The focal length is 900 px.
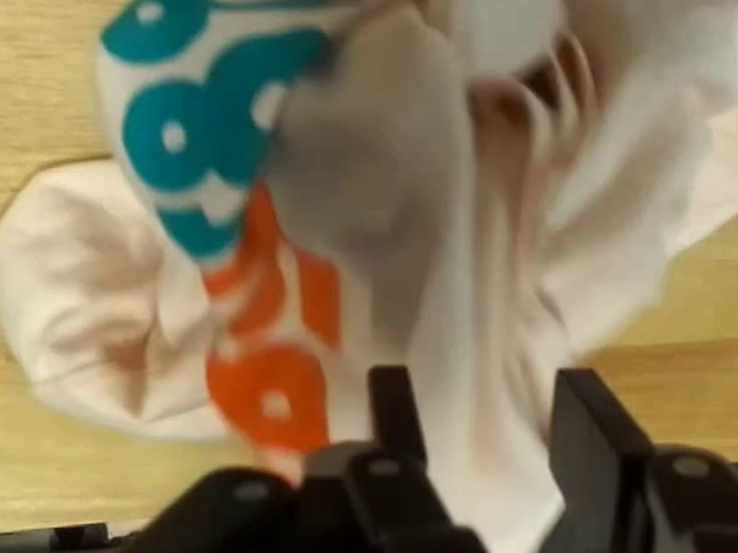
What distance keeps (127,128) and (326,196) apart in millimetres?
54

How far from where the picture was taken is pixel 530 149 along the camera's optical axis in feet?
0.71

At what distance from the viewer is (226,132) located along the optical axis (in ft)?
0.74

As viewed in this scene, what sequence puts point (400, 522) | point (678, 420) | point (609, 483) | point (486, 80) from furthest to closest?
point (678, 420) → point (486, 80) → point (609, 483) → point (400, 522)

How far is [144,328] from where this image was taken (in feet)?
0.99

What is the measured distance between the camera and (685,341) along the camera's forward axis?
366 millimetres

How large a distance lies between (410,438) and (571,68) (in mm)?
130

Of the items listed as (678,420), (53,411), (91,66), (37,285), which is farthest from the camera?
(678,420)

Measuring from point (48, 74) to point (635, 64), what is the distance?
161 millimetres

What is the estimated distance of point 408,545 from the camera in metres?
0.10

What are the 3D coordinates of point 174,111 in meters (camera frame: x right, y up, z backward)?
(-0.049, 0.041, -0.223)

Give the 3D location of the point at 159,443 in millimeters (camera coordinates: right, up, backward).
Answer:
(-80, -64, -338)

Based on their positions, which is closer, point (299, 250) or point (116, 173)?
point (299, 250)

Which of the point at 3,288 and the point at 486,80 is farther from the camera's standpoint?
the point at 3,288

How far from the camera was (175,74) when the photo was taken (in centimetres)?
22.1

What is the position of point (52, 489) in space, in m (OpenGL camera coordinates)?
(-0.123, -0.083, -0.340)

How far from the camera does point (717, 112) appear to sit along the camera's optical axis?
249 mm

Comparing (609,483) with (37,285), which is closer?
(609,483)

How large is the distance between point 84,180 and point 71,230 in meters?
0.02

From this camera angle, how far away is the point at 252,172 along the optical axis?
0.23 meters

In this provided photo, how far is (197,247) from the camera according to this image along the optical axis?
9.28 inches

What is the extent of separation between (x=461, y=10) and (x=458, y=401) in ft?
0.31
